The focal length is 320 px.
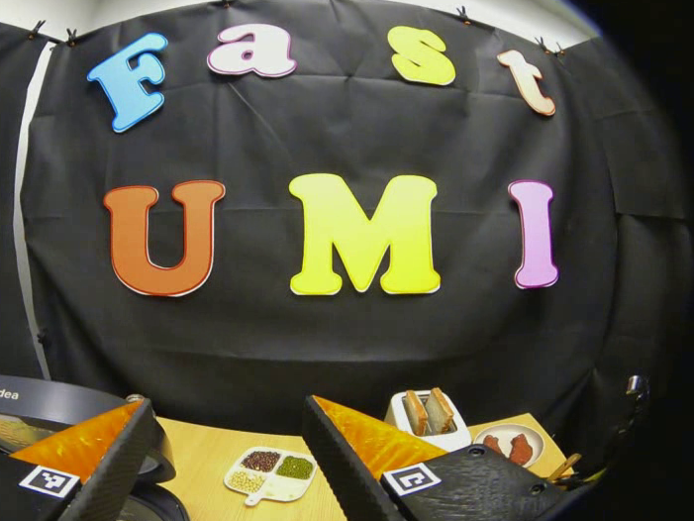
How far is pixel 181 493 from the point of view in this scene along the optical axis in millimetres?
341

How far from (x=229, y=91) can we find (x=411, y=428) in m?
0.879

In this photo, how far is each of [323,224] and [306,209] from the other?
0.169 feet

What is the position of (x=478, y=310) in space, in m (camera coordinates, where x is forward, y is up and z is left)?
(0.700, -0.125, -0.323)

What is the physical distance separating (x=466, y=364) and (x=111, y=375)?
921 mm

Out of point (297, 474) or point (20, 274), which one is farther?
point (20, 274)

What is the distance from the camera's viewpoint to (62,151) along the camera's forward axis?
0.546 metres

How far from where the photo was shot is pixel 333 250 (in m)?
0.687

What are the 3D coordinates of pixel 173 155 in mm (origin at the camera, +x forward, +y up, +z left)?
(630, 295, 392)

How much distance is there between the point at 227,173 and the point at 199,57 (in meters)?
0.402

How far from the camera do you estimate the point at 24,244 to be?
51.3cm

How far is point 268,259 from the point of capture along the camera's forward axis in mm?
668

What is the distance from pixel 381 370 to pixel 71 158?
1005 mm

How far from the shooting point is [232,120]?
2.115 feet

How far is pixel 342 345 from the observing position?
0.673 m

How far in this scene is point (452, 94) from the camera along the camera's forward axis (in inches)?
27.51

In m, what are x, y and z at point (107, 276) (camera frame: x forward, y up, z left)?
(0.604, -0.044, 0.574)

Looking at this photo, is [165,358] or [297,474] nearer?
[297,474]

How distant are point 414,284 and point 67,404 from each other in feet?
2.166

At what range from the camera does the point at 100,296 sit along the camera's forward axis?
1.956 ft
